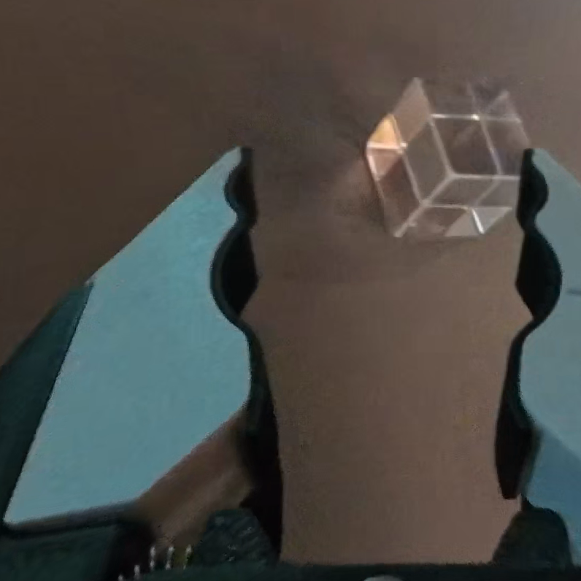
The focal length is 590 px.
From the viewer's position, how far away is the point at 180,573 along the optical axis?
2.35 inches

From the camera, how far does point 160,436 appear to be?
0.08 meters

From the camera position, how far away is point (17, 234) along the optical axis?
159 millimetres

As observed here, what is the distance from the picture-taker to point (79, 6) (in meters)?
0.19

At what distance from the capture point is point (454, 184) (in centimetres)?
16.3
